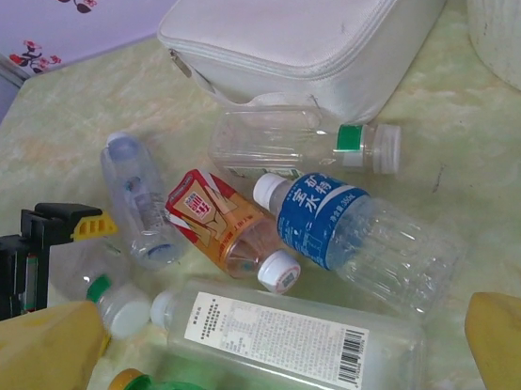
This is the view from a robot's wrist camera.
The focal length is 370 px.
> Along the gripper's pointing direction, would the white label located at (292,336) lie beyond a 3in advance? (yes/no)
yes
